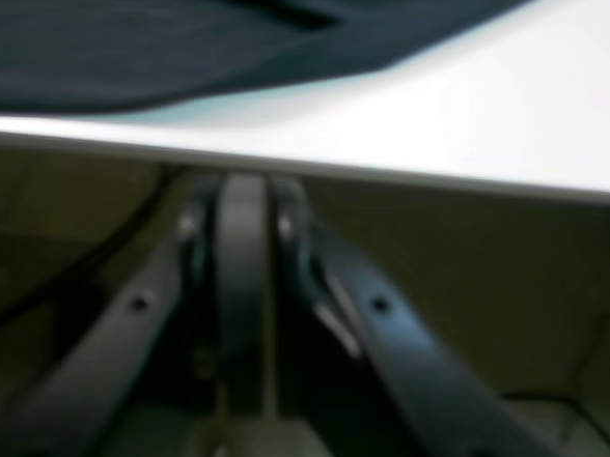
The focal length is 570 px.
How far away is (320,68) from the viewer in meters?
0.215

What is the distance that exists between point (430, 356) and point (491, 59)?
0.194m

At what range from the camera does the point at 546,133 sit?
8.82 inches

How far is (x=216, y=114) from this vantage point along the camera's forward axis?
19.9 cm

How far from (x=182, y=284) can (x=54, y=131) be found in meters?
0.125

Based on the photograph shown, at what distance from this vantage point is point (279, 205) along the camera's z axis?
10.4 centimetres

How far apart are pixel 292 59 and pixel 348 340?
15.8 cm

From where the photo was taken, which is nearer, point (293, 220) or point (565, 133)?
point (293, 220)

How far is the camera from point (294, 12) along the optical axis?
22.7 centimetres

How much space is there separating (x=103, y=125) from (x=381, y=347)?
0.149 m

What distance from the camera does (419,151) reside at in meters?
0.208

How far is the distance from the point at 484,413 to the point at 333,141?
149mm

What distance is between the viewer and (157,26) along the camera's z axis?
213 millimetres

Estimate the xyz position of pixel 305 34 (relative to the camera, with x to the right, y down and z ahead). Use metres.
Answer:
(-0.001, -0.073, 0.222)

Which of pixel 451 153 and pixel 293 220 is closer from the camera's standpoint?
pixel 293 220

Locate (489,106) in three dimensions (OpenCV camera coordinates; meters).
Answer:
(0.069, -0.046, 0.225)

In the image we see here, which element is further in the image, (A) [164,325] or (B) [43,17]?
(B) [43,17]

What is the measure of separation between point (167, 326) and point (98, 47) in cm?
15.7

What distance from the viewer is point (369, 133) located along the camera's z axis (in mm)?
208

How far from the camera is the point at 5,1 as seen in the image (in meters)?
0.205

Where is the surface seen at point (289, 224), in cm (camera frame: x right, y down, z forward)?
(-0.3, -0.1, 9.9)
